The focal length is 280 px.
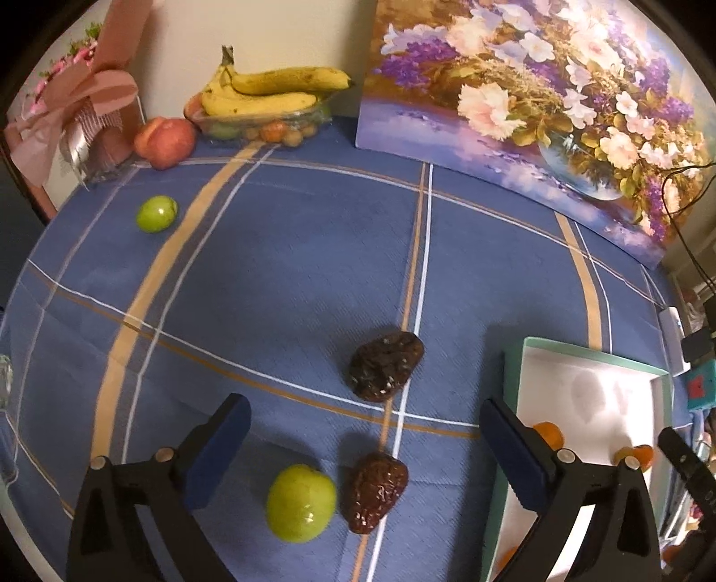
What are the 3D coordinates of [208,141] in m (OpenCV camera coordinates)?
(-0.224, -0.253, 0.295)

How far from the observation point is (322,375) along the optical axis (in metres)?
0.180

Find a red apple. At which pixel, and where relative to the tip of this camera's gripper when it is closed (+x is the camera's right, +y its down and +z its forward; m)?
(164,142), offset (-0.257, -0.260, 0.103)

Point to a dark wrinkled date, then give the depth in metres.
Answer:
(375, 491), 0.130 metres

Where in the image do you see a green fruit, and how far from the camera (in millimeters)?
[300, 502], 116 millimeters

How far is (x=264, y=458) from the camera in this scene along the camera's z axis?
152mm

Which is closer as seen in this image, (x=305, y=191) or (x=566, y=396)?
(x=566, y=396)

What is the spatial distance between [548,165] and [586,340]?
225 millimetres

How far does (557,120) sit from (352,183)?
273mm

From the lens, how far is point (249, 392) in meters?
0.170

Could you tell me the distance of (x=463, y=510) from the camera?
0.146 metres

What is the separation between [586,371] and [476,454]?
0.478ft

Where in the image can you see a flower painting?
(537, 103)

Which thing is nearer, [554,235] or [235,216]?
[235,216]

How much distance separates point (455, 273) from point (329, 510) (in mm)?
201

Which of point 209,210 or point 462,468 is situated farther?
point 209,210

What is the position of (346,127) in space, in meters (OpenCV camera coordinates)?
(-0.022, -0.268, 0.327)

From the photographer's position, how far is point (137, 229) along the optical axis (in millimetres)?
219

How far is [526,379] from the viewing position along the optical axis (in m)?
0.189

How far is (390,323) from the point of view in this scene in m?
0.201

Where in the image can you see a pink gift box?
[71,117]

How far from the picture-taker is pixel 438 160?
0.295 meters
